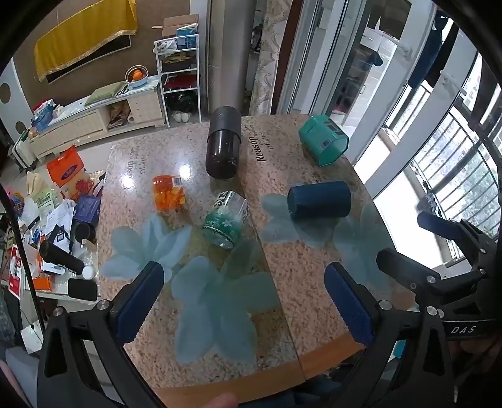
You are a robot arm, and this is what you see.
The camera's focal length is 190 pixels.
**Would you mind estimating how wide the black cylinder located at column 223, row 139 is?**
About 6.9 cm

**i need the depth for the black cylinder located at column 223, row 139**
About 37.5 cm

